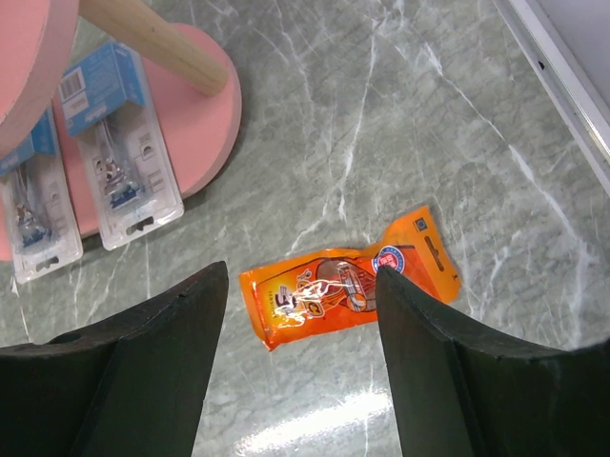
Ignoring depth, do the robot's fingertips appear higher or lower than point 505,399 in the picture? The robot's fingertips are higher in the picture.
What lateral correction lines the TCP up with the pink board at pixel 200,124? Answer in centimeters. About 10.0 centimeters to the left, I think.
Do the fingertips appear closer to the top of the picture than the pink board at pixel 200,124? No.
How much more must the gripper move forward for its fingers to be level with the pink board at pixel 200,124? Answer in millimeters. Close to 213 millimeters.
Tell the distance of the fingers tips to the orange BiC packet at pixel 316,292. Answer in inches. 6.4 inches.
